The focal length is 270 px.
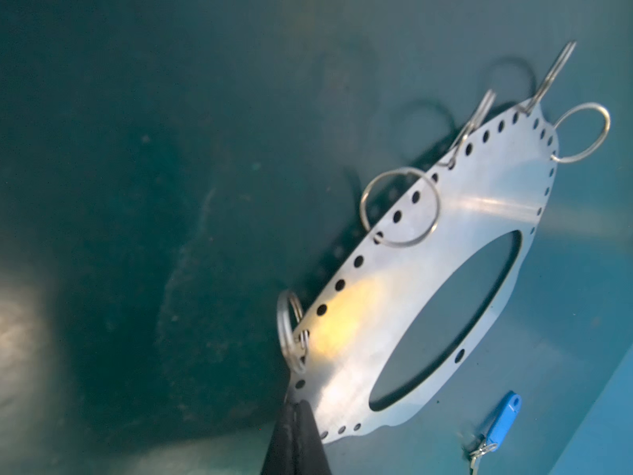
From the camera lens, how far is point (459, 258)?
124 mm

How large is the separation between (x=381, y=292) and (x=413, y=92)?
0.204 feet

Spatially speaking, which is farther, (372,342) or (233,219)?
(372,342)

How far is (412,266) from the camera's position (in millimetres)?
107

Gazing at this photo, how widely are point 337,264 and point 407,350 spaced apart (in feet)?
0.21

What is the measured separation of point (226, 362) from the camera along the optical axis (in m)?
0.08

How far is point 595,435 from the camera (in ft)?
1.44

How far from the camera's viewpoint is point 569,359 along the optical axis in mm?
282

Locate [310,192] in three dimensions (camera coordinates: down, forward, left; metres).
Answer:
(-0.012, 0.078, 0.002)

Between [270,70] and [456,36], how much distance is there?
0.06 m

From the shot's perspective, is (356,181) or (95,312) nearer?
(95,312)

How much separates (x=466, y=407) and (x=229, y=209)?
203 millimetres

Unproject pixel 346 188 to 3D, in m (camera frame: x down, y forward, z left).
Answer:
(-0.013, 0.084, -0.009)

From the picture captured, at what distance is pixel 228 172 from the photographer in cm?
6.4

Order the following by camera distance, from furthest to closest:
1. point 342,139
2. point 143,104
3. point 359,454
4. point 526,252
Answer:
point 526,252
point 359,454
point 342,139
point 143,104

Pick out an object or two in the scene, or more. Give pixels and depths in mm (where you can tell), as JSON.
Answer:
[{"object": "blue-tagged key", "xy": [501, 420], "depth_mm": 214}, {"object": "keyring plate", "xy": [453, 197]}, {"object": "green mat", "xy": [84, 206], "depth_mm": 50}]

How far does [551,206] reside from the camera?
0.527ft

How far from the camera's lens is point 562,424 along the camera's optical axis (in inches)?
14.52
